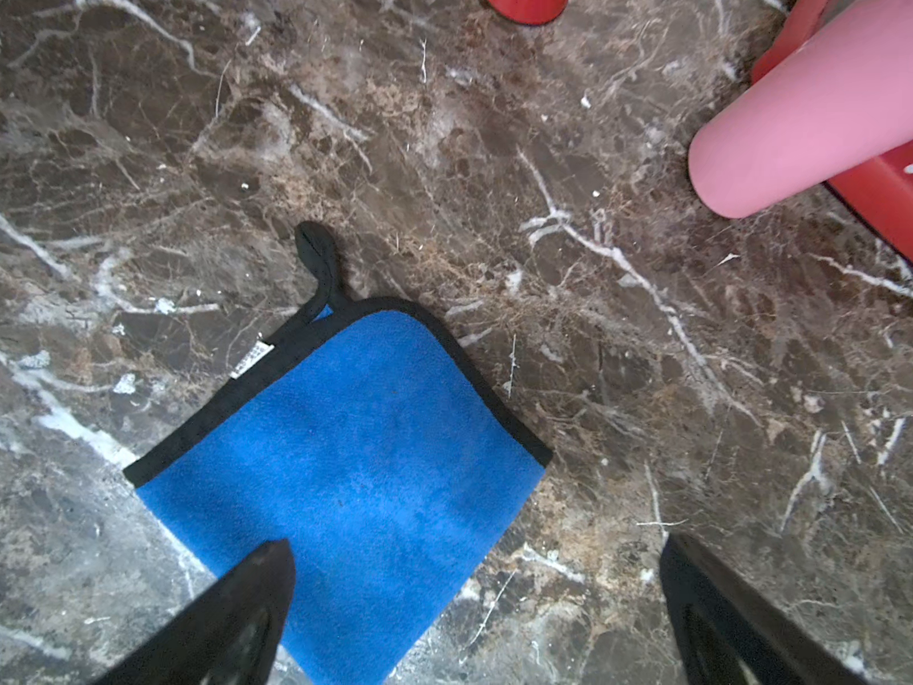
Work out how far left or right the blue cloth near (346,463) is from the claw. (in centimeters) left by 6.7
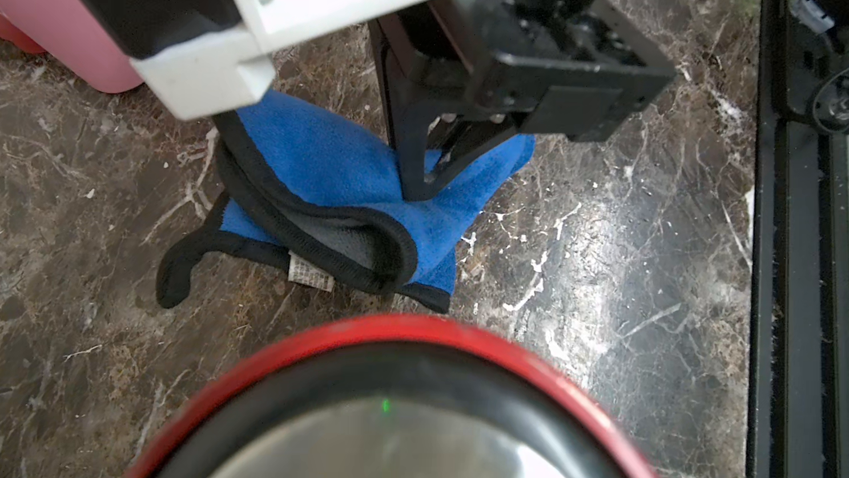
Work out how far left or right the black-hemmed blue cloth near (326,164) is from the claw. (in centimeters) left by 3.1
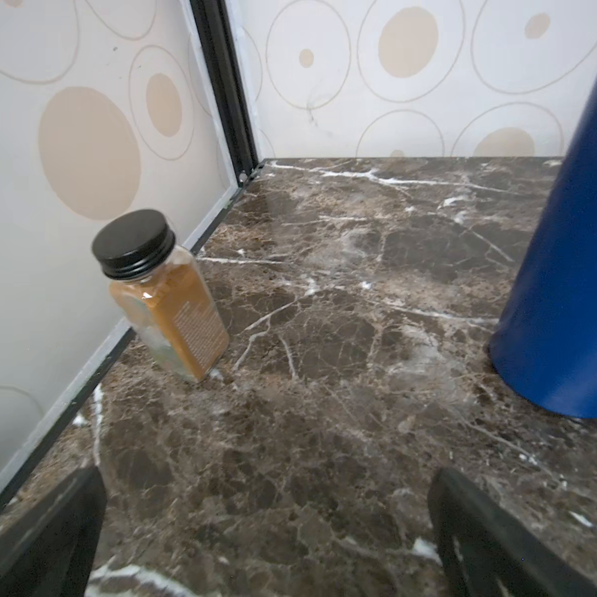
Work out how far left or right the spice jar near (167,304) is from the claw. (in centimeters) left by 5.6
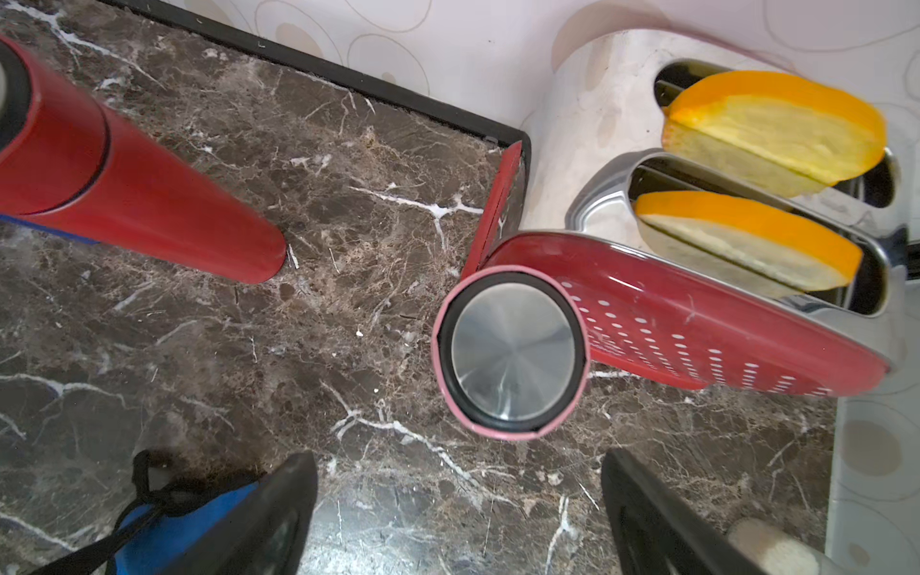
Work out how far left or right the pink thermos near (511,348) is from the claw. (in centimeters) right by 2.0
